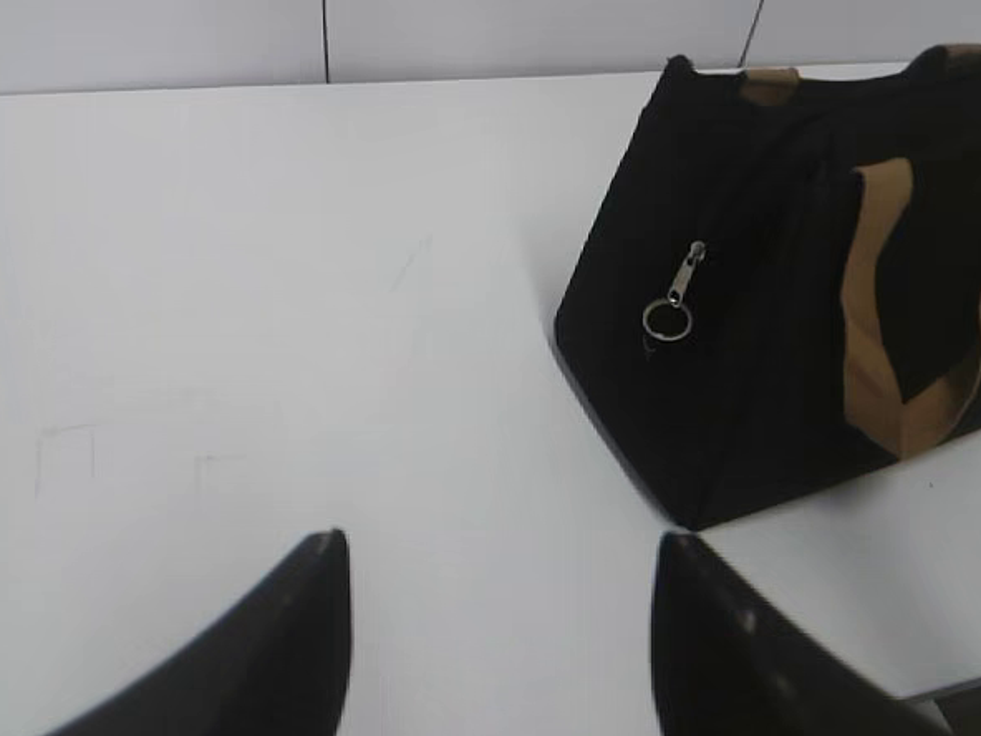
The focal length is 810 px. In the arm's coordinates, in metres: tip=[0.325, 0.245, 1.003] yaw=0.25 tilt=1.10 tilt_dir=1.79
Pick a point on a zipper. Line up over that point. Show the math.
Zipper: pixel (676, 297)
Going straight down, the gripper lands: below the image
Offset right in the image ≈ 0.083 m
Offset up in the image ≈ 0.202 m
Image right, in the arm's axes = (cos(yaw), sin(yaw)) = (cos(0.25), sin(0.25)) = (0.969, 0.247)
Image up, in the arm's axes = (-sin(yaw), cos(yaw)) = (-0.247, 0.969)
Move = offset right · image right + offset up · image up = 0.083 · (0.969, 0.247) + 0.202 · (-0.247, 0.969) = (0.031, 0.216) m
New position = tip + move = (0.325, 0.245) + (0.031, 0.216) = (0.356, 0.461) m
Distance to move = √(0.031² + 0.216²) = 0.218 m
Lined up before moving (within 0.02 m)? 0.218 ≥ 0.02, so no
